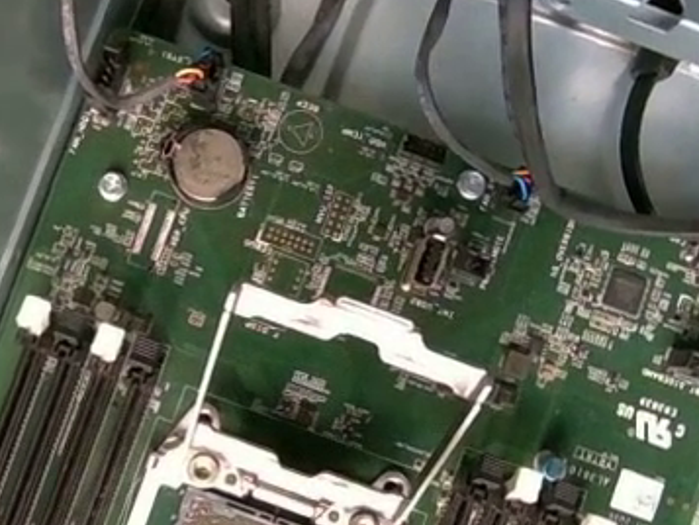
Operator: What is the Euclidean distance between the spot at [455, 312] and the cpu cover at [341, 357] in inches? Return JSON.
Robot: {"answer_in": 1.4}
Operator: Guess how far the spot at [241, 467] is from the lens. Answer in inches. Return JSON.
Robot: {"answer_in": 7.9}
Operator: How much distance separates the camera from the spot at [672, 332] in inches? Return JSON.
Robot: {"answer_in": 8.9}
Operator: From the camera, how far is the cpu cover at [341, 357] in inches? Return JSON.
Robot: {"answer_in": 8.5}
